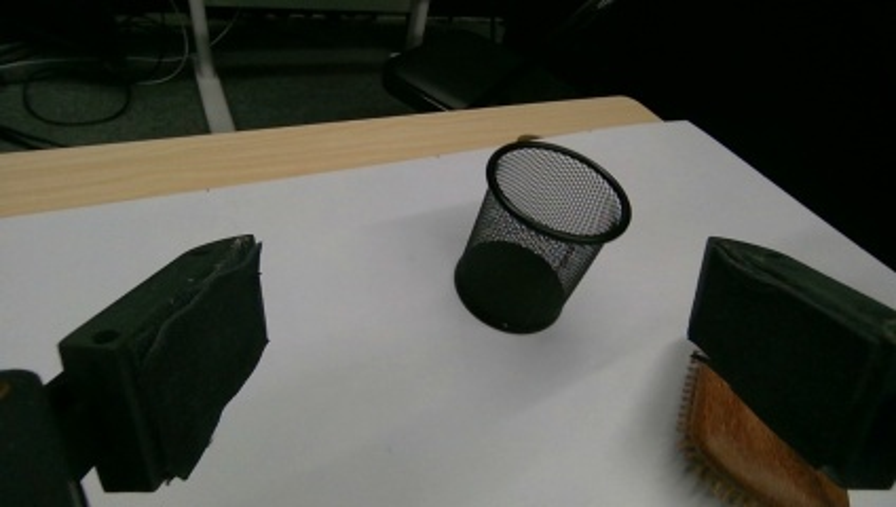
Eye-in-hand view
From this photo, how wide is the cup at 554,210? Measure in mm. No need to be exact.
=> 74 mm
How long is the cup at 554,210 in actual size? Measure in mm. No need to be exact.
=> 127 mm
